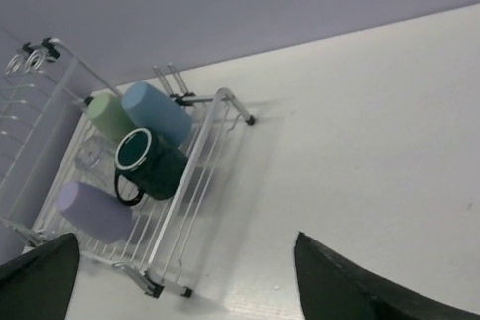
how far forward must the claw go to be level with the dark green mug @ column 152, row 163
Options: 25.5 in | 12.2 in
12.2 in
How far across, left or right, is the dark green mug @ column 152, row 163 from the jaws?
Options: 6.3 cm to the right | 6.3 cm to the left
6.3 cm to the left
